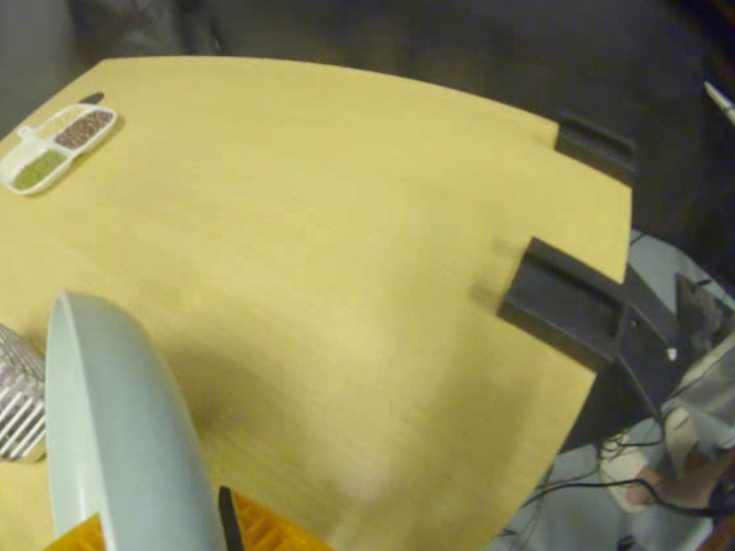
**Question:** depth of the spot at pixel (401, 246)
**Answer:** About 11 inches.

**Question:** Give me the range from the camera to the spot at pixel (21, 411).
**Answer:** About 7 inches.

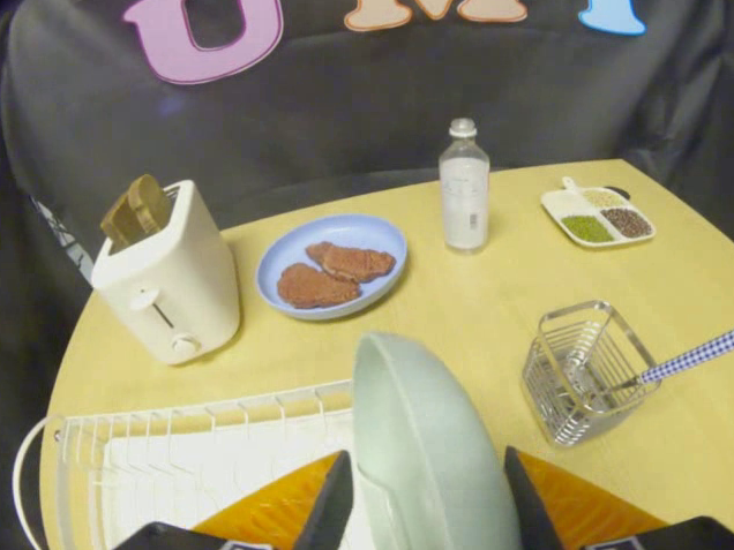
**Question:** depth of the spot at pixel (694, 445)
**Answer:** About 9 inches.

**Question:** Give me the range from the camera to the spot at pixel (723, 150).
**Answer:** About 25 inches.

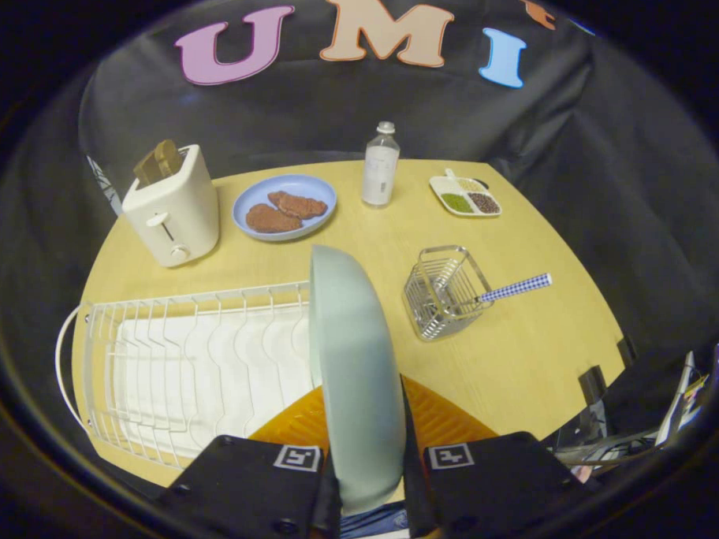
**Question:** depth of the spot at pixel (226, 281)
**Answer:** About 15 inches.

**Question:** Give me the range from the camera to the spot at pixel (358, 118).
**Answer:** About 25 inches.

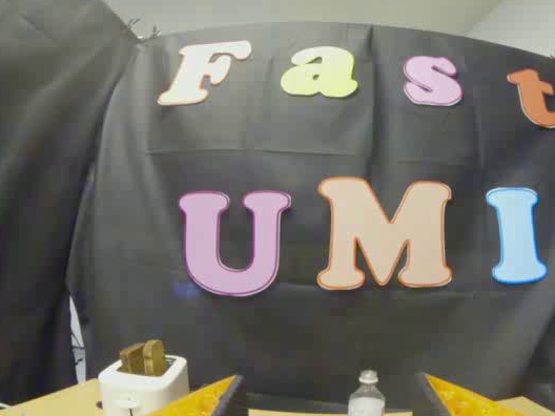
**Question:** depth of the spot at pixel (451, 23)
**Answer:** About 71 inches.

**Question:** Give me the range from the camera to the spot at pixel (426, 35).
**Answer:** About 42 inches.

